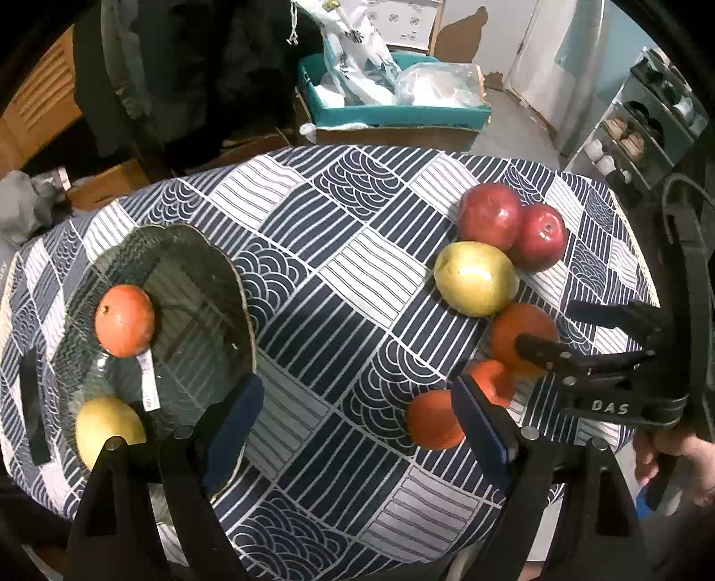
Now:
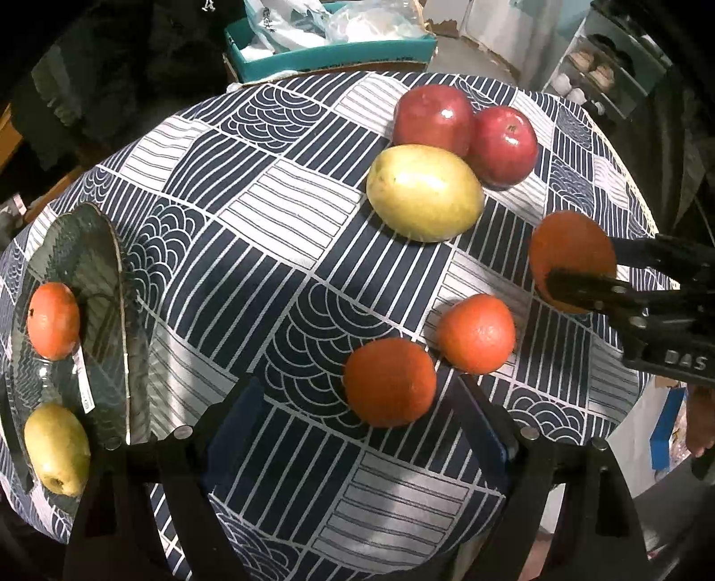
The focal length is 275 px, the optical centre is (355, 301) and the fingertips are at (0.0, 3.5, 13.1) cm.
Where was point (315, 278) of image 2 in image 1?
[391, 335]
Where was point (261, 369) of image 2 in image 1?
[348, 399]
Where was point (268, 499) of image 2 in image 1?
[337, 498]
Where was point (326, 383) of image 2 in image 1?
[391, 414]
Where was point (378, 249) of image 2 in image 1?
[436, 317]
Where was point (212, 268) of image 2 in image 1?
[313, 315]
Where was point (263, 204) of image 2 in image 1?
[354, 267]
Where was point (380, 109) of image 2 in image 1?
[447, 192]
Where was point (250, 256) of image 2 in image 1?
[344, 310]
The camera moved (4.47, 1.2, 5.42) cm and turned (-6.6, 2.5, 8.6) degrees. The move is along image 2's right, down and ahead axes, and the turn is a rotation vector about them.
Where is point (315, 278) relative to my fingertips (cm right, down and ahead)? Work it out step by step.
Same point in image 1: (391, 335)
Lens distortion: small
Without the rotation = (391, 335) rotated by (6.6, -2.5, -8.6) degrees = (381, 298)
Parallax in x = 381 - 315 = 66 px
Pixels from centre = 381 - 355 = 26 px
Depth = (focal length * move right - pixels from centre * move ahead) / parallax = (275 * 4.47 - 26 * 5.42) / 66 = (1229.25 - 140.92) / 66 = 1088.33 / 66 = 16.5 cm
Right of the camera = (x - centre x) * depth / focal length = (315 - 355) * 16.5 / 275 = -2.4 cm
Down from the camera = (y - centre y) * depth / focal length = (278 - 301) * 16.5 / 275 = -1.4 cm
From the fingertips = (right, down, depth) - fingertips = (-2.4, -1.4, 16.5) - (0.0, 3.5, 13.1) = (-2.4, -4.9, 3.4) cm
Would the fingertips close on that exact spot? no
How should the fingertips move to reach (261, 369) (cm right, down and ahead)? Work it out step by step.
Same point in image 1: (348, 399)
Lens distortion: too large to triangulate
Depth ~ 13.4 cm
Right of the camera ~ -4.9 cm
Down from the camera ~ 3.6 cm
From the fingertips = (right, down, depth) - fingertips = (-4.9, 3.6, 13.4) - (0.0, 3.5, 13.1) = (-4.9, 0.1, 0.3) cm
Would the fingertips close on that exact spot? maybe
